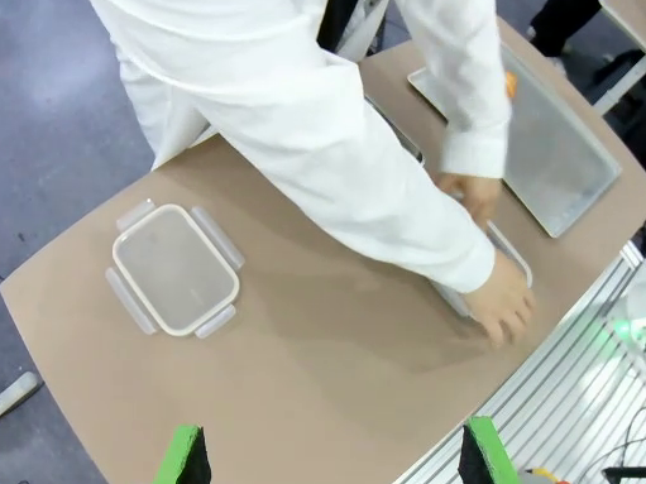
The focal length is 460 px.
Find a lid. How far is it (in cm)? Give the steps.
Position in the image: (171, 264)
Edges: (137, 297), (210, 242)
Size in the image = √((210 - 137)² + (297 - 242)²) = 91 px
Real size ≈ 12.9 cm
Distance = focal length × real size / size in the image = 460 × 12.9 / 91 = 65.2 cm
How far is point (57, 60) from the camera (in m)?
1.639
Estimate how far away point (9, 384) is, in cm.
127.2
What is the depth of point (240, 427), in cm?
58.1
